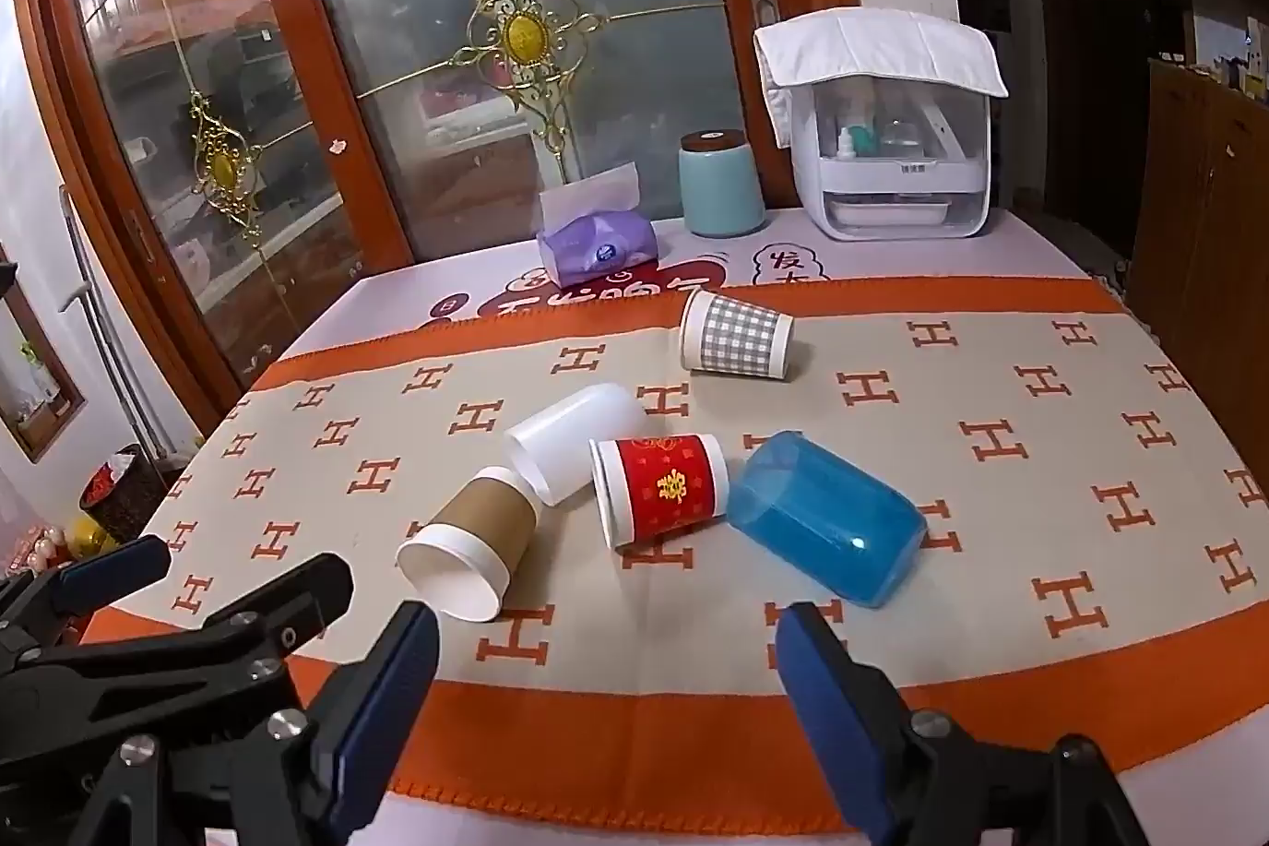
### If a person described the red paper cup near x=653, y=487 as being to the left of the brown-sleeved paper cup near x=458, y=583 here, did they get it right?
[1] yes
[2] no
2

### If someone viewed this photo upside down, would the red paper cup near x=653, y=487 look lower than the grey checked paper cup near x=725, y=333 to them?
[1] yes
[2] no
2

### Measured horizontally, which is nearer the right border of the photo: the brown-sleeved paper cup near x=458, y=583 or the red paper cup near x=653, y=487?
[1] the red paper cup
[2] the brown-sleeved paper cup
1

### Which side of the blue plastic cup near x=807, y=505, left or right as the camera sees it, would you poke so that it slides farther from the white plastic cup near x=546, y=446?
[1] left
[2] right
1

